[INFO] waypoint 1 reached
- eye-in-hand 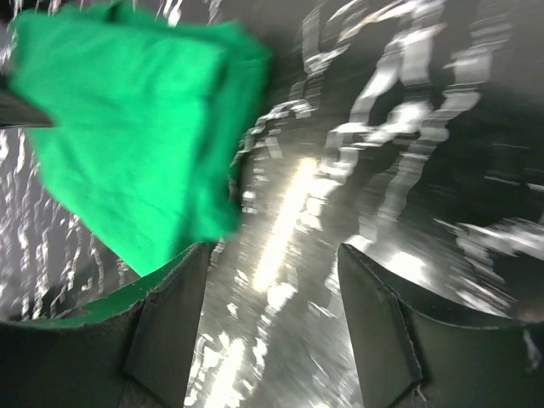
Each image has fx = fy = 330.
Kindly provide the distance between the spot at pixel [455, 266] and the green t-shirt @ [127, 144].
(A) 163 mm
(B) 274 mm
B
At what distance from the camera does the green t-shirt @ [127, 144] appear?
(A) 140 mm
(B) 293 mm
B
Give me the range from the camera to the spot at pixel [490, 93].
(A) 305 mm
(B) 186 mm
B
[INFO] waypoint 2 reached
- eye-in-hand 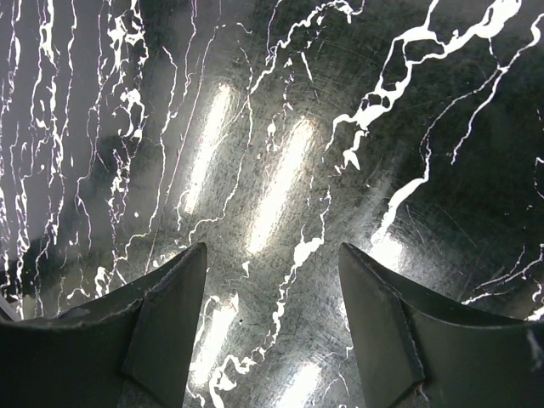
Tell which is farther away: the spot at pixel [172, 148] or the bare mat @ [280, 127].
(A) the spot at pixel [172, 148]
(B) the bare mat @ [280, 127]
A
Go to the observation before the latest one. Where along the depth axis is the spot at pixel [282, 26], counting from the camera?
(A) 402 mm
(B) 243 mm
B
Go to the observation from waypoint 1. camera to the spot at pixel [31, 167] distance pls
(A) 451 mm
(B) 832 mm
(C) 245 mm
A
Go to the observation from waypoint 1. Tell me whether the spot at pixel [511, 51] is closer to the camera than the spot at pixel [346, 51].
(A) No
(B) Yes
B
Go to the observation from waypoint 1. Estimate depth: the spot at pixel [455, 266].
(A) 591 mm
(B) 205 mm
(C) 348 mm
B
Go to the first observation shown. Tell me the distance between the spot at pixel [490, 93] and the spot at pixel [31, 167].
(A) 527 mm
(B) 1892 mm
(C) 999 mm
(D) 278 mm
A
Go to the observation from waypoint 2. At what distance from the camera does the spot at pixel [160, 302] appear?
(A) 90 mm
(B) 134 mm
A
